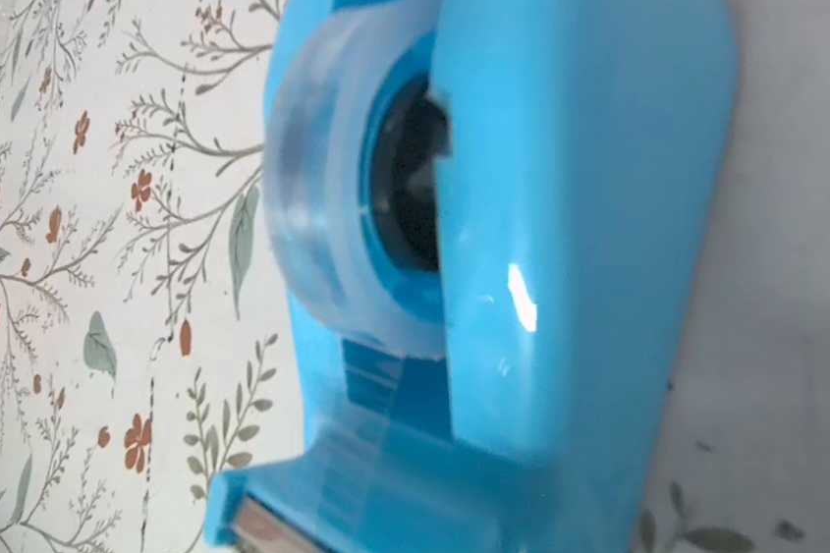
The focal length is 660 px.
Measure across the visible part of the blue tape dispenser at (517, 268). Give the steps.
Real size ≈ 5.8 cm
Edge pixels: (264, 210), (686, 307)
Size in the image = √((686 - 264)² + (307 - 210)²) = 433 px
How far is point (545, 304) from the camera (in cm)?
7.4
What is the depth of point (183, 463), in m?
0.182
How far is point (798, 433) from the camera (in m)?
0.081
